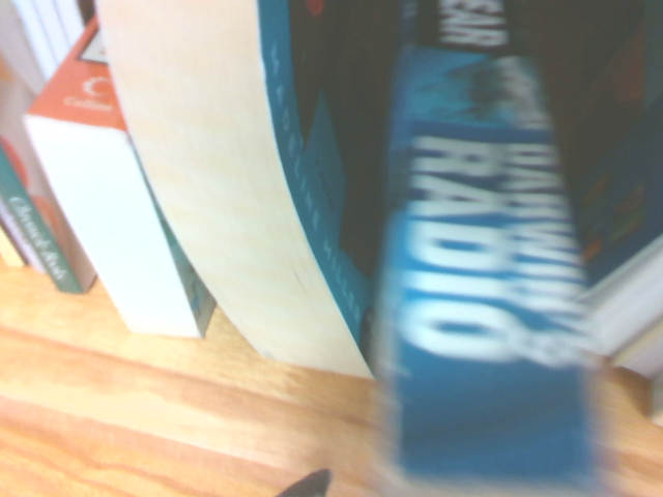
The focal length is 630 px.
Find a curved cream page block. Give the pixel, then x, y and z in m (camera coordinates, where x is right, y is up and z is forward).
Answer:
[217, 207], at (-0.026, 0.008, 0.139)

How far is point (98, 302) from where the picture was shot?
189mm

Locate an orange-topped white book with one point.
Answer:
[104,196]

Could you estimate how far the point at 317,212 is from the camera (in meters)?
0.152

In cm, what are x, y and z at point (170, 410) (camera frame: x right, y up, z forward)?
(-4.5, -4.6, 17.4)

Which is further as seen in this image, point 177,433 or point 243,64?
point 177,433

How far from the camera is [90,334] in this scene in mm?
182

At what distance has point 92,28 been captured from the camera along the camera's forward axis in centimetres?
14.4

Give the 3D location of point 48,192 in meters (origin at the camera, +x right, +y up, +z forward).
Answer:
(-0.073, 0.013, 0.162)

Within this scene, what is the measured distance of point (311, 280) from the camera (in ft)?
0.515

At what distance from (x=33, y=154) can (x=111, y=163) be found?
3.5cm

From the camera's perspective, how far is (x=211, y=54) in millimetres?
110

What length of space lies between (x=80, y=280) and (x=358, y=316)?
82 millimetres

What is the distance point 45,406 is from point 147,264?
0.049 meters

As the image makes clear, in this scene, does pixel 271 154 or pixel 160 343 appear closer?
pixel 271 154

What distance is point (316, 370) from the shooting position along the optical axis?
19.0 cm

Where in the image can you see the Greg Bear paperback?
(482, 311)

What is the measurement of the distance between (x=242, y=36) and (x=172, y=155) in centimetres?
3.2

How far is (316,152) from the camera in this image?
0.497 ft
